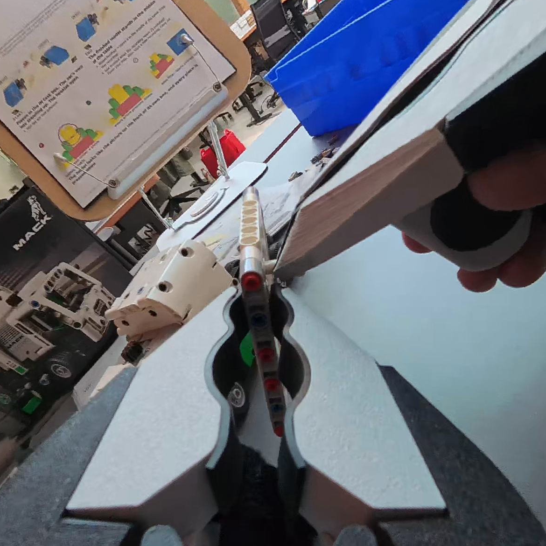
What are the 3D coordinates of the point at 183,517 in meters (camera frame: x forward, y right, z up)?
(0.060, -0.016, -0.044)

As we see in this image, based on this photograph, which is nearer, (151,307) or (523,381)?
(523,381)

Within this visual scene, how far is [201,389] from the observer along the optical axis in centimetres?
8.5

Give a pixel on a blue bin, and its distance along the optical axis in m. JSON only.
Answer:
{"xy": [374, 64], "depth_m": 0.438}

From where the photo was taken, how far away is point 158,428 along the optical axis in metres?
0.074

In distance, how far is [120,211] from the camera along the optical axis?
1814 millimetres

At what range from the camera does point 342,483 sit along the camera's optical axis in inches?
2.45

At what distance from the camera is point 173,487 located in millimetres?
61

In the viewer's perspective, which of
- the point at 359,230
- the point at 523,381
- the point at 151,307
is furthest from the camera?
the point at 151,307

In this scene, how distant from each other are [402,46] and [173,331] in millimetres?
354

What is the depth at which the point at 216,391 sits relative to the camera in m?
0.085

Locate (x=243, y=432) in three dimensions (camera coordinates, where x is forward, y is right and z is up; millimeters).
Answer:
(232, -20, -106)

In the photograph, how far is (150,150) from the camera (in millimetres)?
526

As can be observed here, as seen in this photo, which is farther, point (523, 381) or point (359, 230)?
point (523, 381)

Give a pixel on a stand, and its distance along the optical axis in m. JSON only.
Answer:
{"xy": [59, 45], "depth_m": 0.560}

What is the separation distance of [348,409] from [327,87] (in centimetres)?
49.3

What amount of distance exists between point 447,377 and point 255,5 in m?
5.286

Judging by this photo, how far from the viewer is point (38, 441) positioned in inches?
14.86
